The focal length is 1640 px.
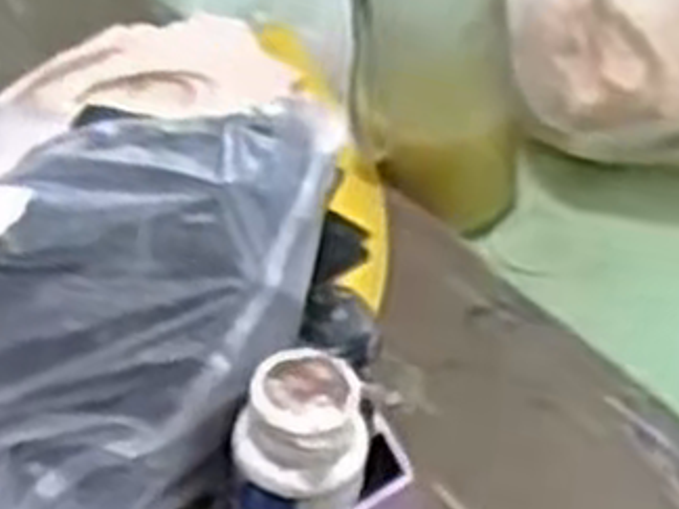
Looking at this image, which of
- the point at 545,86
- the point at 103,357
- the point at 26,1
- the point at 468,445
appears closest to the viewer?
the point at 103,357

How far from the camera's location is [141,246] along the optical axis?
24.91 inches

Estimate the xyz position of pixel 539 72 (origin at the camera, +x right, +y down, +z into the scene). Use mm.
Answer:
(101, -92, 821)

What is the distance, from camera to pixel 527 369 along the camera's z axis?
0.74m

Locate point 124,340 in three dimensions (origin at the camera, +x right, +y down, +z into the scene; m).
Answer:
(-0.078, 0.031, 0.610)

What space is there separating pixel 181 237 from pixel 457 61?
0.717ft

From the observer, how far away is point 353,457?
0.62 metres

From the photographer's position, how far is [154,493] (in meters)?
0.62

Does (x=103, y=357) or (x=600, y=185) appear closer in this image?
(x=103, y=357)

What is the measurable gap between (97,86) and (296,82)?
0.339 ft

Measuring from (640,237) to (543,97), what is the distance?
0.10 meters

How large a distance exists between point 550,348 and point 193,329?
0.650 ft

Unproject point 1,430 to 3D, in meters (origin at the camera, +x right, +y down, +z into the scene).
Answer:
(-0.122, 0.063, 0.607)

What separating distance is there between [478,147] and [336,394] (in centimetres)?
24.7

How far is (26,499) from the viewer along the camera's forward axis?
60.7 cm

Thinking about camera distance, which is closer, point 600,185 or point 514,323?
point 514,323

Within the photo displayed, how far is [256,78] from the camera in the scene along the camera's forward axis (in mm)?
856

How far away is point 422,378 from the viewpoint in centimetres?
74.7

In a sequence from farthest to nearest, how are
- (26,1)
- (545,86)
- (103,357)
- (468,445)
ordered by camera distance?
(26,1) > (545,86) > (468,445) > (103,357)

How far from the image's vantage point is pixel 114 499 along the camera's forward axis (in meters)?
0.62

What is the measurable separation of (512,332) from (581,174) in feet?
0.55

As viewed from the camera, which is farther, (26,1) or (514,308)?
(26,1)

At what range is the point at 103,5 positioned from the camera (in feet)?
3.25
